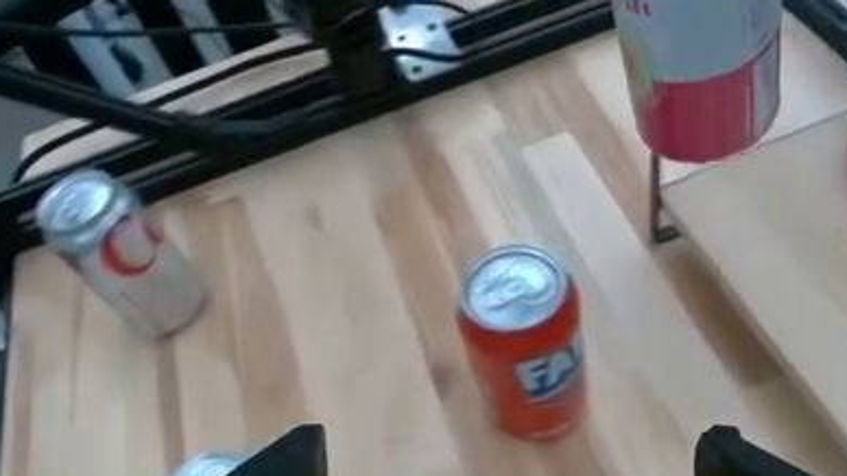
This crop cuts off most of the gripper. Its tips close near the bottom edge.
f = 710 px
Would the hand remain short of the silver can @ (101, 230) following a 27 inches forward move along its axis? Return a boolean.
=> False
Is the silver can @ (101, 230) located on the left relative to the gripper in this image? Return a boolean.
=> True
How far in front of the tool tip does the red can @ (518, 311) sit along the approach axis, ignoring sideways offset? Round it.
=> 24 centimeters.
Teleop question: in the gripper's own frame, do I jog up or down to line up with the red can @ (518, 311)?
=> Down.
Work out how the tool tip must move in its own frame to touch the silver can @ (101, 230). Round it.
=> 24 centimeters left / 4 centimeters down / 36 centimeters forward.
